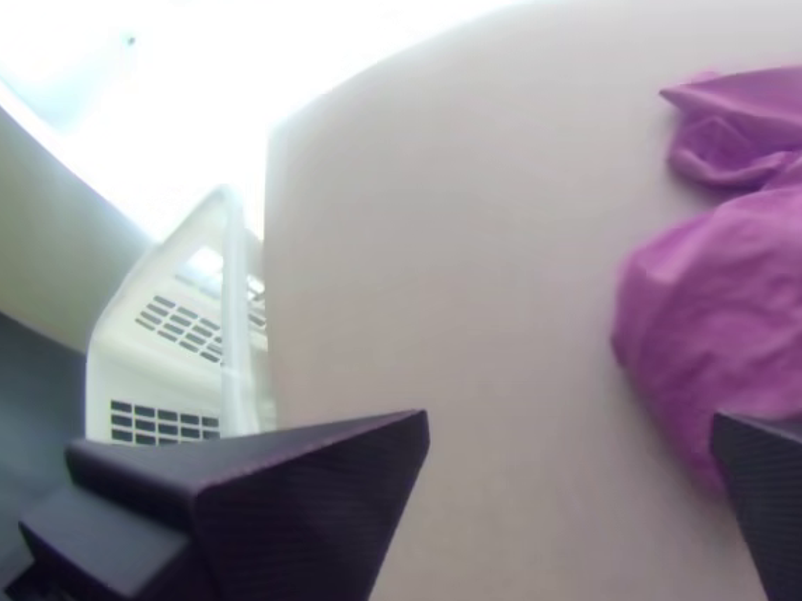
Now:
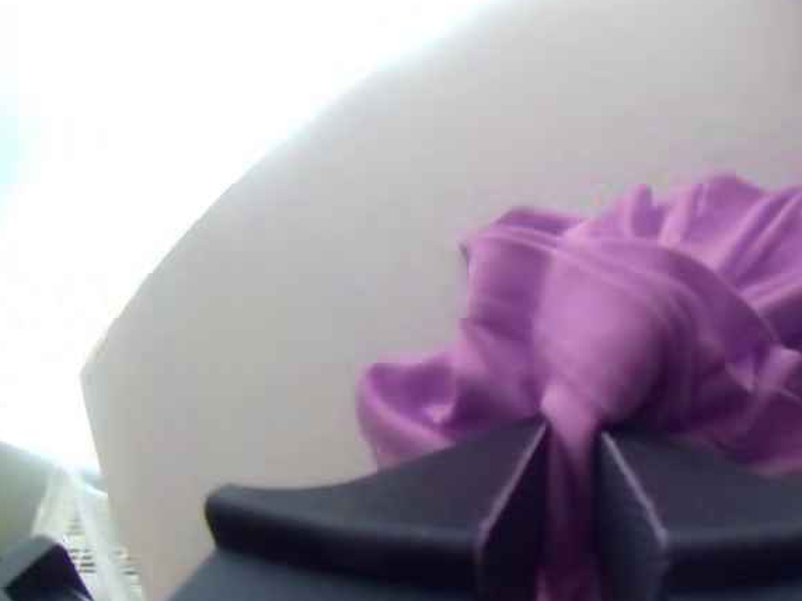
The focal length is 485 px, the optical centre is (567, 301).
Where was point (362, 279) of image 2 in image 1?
[614, 76]
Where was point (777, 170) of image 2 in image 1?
out of view
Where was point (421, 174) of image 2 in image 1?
[673, 26]
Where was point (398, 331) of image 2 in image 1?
[644, 112]
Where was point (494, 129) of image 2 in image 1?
[735, 14]
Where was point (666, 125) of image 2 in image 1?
out of view
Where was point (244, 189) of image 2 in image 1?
[496, 10]
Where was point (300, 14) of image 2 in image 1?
out of view
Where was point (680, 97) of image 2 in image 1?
out of view
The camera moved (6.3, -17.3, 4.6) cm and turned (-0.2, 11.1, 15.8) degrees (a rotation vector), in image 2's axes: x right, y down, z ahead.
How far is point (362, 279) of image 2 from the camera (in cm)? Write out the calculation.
Match in image 1: (614, 76)
Lens distortion: too large to triangulate
Depth ≈ 33.2 cm
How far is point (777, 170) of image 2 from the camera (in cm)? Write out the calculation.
Match in image 1: out of view, so can't triangulate
Depth ≈ 32.6 cm
